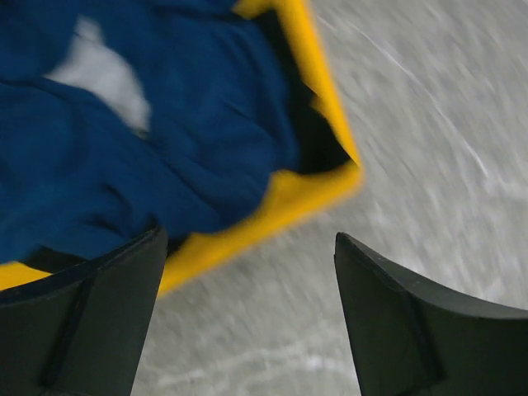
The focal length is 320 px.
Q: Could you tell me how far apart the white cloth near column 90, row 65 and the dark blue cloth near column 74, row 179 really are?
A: 2.8 inches
